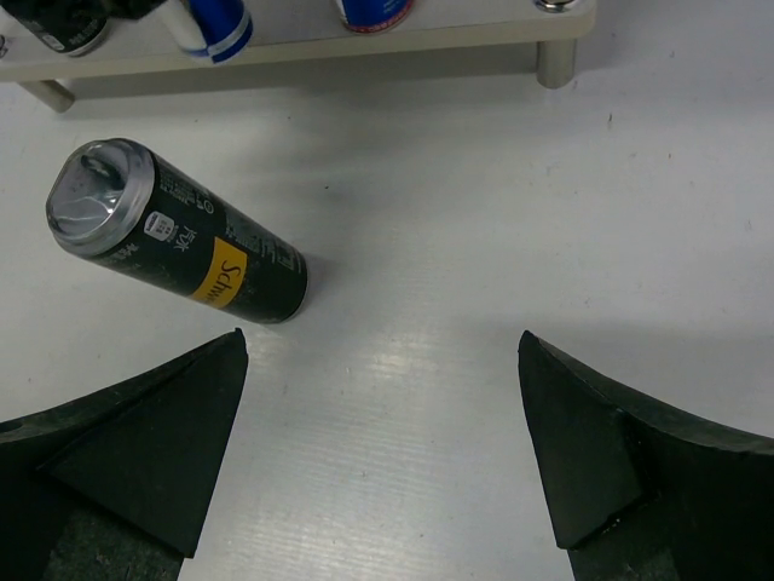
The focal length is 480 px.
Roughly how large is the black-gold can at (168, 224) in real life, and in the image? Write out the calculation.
Physical size ≈ 14.3 cm
Opposite edges: (56, 179), (306, 279)
Apparent size = √((306 − 56)² + (279 − 179)²) = 269 px
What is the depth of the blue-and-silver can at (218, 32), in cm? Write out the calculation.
Physical size ≈ 4.6 cm
Opposite edges: (169, 32), (252, 32)
Apparent size = 252 − 169 = 83 px
Distance = focal length × physical size ÷ apparent size = 480 × 4.6 ÷ 83 = 26.6 cm
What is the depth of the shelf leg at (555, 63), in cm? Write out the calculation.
Physical size ≈ 2.3 cm
Opposite edges: (537, 63), (575, 63)
Apparent size = 575 − 537 = 38 px
Distance = focal length × physical size ÷ apparent size = 480 × 2.3 ÷ 38 = 29.1 cm
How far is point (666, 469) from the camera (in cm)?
6.6
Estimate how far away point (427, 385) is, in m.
0.280
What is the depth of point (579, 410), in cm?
9.8
